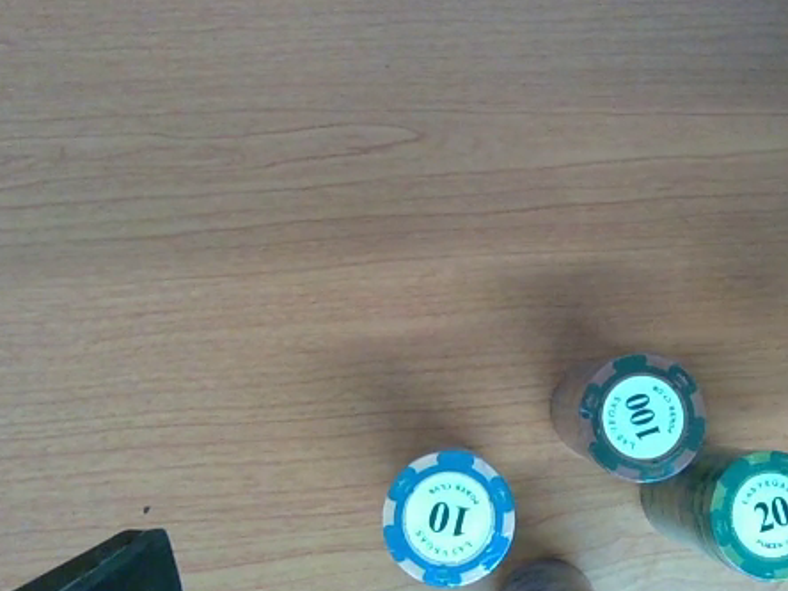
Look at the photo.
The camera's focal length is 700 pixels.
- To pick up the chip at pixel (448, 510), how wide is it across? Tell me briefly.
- The physical width of the chip at pixel (448, 510) comes out to 3.9cm.
